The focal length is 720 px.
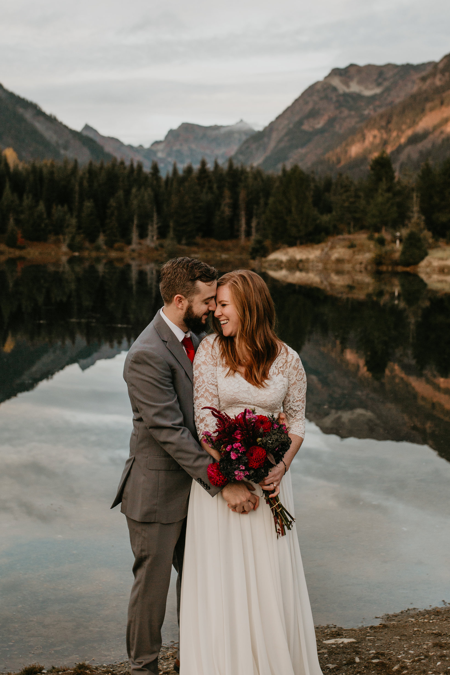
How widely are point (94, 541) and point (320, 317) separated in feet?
90.8

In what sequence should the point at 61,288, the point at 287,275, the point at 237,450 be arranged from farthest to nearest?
1. the point at 287,275
2. the point at 61,288
3. the point at 237,450

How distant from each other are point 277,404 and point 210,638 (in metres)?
1.73

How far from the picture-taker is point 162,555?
5.62 meters

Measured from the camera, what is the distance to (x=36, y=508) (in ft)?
36.5

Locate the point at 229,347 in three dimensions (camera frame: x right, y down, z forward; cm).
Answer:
(3, 7, 525)

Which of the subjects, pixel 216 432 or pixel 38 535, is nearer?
pixel 216 432

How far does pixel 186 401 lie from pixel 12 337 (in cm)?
2334

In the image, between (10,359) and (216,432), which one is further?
(10,359)

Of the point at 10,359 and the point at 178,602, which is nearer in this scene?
the point at 178,602

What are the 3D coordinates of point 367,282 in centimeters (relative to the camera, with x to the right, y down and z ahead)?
(1376, -536, 6932)

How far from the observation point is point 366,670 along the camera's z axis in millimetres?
6439

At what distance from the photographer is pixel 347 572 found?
9.21 meters

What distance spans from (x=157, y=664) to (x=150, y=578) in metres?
0.80

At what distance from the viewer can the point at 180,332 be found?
554cm

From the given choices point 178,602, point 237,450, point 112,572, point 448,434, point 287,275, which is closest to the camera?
point 237,450

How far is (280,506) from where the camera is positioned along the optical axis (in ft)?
17.5

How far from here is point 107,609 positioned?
797 cm

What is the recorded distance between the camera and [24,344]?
26.2 meters

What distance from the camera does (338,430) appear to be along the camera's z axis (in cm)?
1648

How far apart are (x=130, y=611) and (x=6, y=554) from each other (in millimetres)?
4229

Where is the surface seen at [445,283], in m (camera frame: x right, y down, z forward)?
(22.02, -5.43, 71.97)

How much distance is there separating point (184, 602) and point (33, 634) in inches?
109
